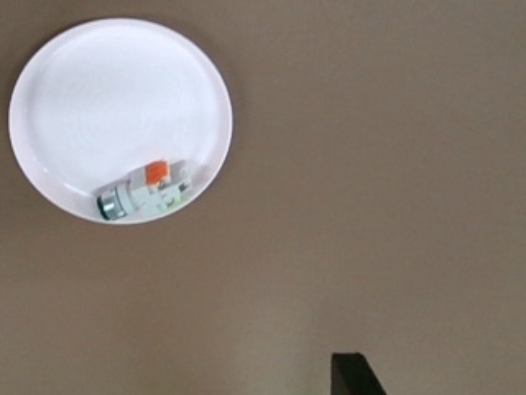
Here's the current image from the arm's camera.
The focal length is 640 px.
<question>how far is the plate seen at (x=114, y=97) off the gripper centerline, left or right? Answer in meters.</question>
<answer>Left by 0.046 meters</answer>
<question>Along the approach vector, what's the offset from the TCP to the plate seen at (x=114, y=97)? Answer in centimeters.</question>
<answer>Approximately 37.8 centimeters</answer>
